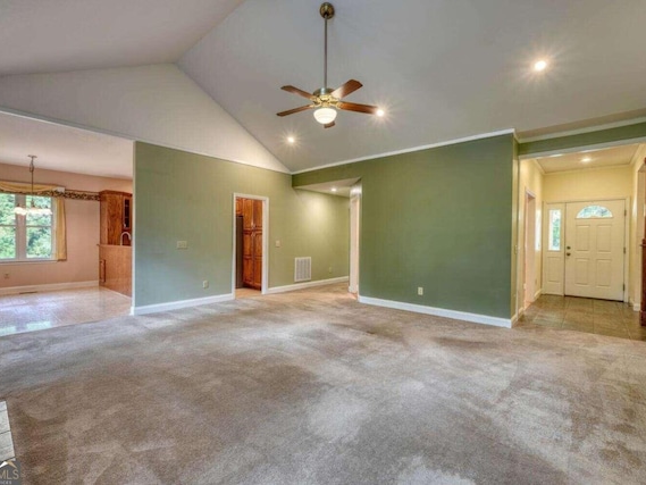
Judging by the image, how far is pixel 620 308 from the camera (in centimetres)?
606

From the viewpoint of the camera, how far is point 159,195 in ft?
17.3

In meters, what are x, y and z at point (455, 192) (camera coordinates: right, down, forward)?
(2.10, -0.79, 5.13)

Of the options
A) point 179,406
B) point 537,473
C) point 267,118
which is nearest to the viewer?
point 537,473

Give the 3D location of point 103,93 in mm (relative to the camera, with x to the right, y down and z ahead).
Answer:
(-3194, -2161, 4473)

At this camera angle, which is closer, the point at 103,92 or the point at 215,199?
the point at 103,92

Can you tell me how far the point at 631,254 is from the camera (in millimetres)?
6370

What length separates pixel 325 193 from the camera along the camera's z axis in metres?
8.49

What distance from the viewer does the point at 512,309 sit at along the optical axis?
4.76 m

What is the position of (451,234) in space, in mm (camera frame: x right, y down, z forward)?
(2045, -126, 5165)

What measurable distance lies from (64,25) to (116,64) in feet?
5.26

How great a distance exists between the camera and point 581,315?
554cm

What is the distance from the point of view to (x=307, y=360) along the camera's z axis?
334cm

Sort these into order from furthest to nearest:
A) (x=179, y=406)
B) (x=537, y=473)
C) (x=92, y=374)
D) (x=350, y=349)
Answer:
(x=350, y=349) > (x=92, y=374) > (x=179, y=406) > (x=537, y=473)

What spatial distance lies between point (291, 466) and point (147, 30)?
4.53 meters

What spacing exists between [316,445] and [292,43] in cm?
444

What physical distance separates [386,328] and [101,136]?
5.18 meters

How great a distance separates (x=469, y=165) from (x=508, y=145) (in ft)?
1.81

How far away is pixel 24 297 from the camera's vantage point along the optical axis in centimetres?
639

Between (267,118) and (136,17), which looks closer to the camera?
(136,17)

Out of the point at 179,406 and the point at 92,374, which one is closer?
the point at 179,406

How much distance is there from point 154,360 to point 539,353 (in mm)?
4242

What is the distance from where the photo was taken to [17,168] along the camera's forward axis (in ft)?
22.2
